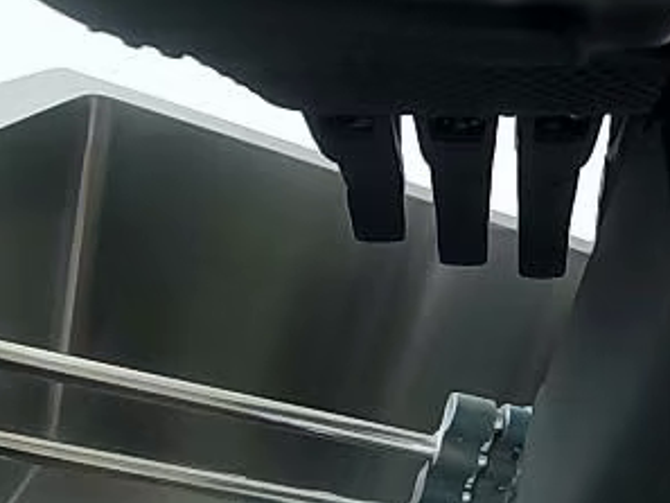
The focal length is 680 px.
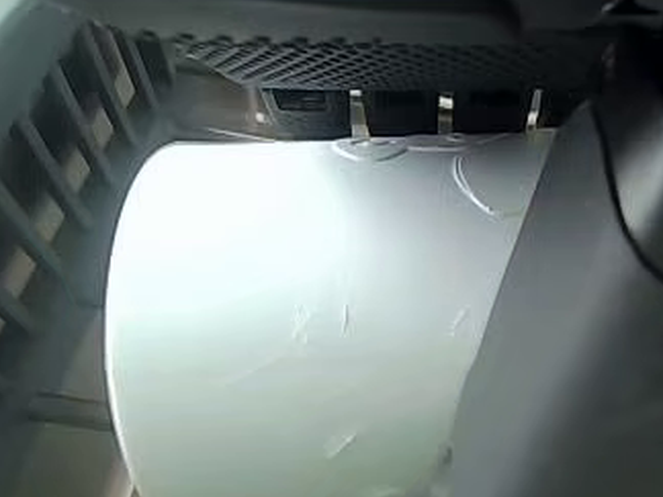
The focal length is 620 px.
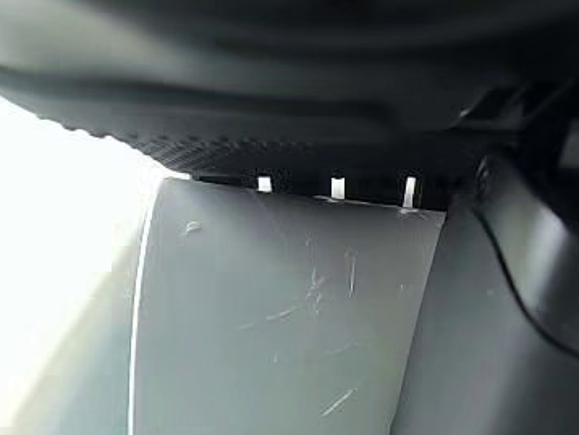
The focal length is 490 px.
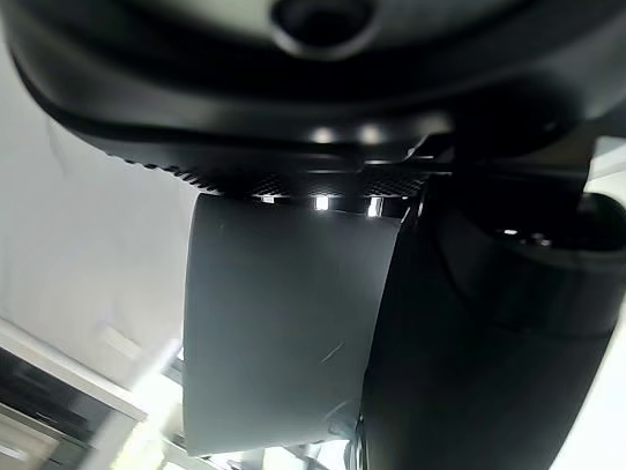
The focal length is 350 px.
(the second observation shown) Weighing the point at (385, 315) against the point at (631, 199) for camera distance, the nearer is the point at (631, 199).
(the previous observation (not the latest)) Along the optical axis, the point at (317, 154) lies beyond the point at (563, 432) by 2.1 cm.
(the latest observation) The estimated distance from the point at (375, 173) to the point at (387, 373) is 4.7 cm.
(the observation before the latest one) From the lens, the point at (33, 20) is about 5.6 cm away.
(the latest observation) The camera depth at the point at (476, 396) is 6.4 cm.
